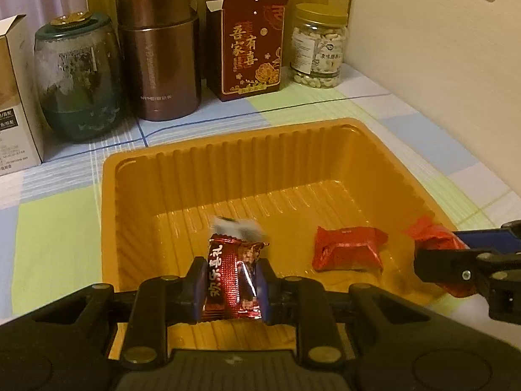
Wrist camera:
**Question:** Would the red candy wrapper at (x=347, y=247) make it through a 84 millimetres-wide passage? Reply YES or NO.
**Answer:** YES

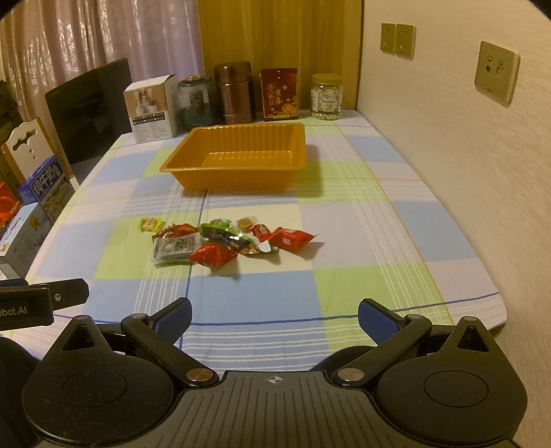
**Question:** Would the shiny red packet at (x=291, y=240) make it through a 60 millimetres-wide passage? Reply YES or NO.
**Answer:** YES

